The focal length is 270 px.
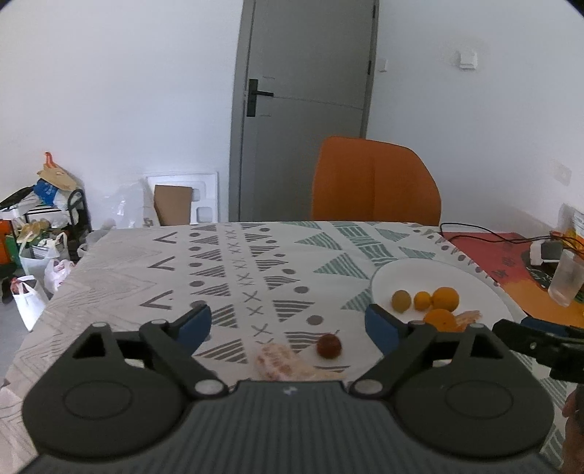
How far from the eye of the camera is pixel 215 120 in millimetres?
1457

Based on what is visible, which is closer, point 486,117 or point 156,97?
point 486,117

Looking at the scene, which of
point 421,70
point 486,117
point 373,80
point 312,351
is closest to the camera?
point 312,351

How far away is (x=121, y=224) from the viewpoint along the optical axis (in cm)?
137.8

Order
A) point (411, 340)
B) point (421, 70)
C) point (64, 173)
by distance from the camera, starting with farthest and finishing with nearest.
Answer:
point (64, 173)
point (421, 70)
point (411, 340)

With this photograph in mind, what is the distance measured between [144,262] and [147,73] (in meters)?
1.472

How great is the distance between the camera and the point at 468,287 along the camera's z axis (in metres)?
0.333

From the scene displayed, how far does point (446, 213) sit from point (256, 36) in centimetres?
143.2

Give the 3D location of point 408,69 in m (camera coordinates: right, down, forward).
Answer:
(0.658, -0.975, 1.177)

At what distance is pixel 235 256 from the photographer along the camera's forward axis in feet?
1.324

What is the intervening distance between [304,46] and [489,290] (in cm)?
165.7

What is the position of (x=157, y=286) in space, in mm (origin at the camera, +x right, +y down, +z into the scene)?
(-173, 55, 320)

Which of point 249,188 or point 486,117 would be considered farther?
point 249,188

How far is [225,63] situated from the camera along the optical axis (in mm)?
1306

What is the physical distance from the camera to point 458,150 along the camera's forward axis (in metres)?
0.977

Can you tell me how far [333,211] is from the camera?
2.435ft

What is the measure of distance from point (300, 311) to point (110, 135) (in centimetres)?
167.7

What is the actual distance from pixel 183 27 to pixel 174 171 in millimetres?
926

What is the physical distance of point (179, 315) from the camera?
0.276 metres

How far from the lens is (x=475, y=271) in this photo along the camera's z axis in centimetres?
40.4

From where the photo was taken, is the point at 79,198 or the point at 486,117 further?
the point at 79,198

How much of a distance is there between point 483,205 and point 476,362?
1109 millimetres

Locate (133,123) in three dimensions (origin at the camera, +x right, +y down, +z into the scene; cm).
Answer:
(-95.0, -72.7, 132.2)
